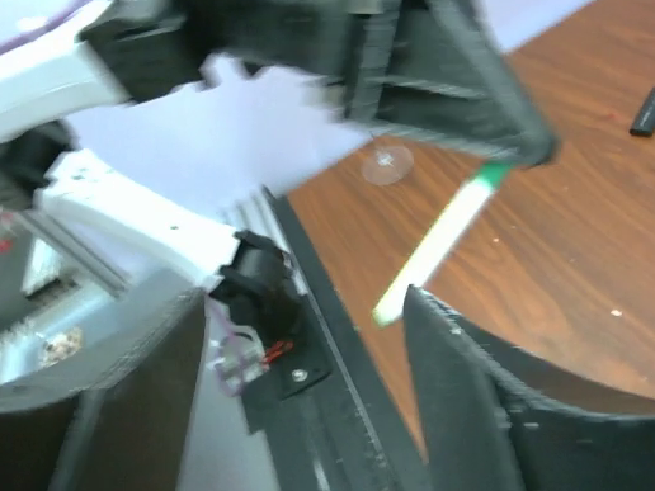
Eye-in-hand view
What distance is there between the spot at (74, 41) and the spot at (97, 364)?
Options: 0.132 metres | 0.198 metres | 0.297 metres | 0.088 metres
0.297 metres
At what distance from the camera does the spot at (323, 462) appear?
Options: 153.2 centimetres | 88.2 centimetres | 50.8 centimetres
50.8 centimetres
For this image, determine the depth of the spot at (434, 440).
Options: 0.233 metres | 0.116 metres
0.116 metres
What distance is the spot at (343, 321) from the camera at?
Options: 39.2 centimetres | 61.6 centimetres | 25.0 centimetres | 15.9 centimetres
61.6 centimetres
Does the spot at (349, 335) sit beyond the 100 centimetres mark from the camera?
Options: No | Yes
No
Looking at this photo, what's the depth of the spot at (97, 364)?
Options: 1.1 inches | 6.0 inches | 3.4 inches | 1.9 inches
3.4 inches
